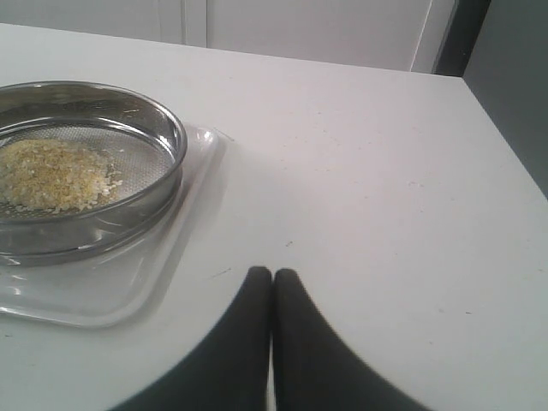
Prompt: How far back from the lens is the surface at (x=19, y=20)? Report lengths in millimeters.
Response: 853 millimeters

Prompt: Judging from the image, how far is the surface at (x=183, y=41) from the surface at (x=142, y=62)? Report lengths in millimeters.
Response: 244 millimeters

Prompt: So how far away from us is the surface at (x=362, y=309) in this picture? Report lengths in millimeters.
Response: 304 millimeters

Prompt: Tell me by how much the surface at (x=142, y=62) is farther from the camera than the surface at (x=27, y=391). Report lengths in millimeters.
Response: 385 millimeters

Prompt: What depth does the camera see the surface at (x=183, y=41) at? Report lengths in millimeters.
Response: 844 millimeters

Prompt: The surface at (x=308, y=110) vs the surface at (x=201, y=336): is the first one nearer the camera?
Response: nope

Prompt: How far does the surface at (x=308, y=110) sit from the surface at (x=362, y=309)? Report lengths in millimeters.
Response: 310 millimeters

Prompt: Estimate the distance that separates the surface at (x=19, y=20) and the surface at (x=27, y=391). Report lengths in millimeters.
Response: 847 millimeters

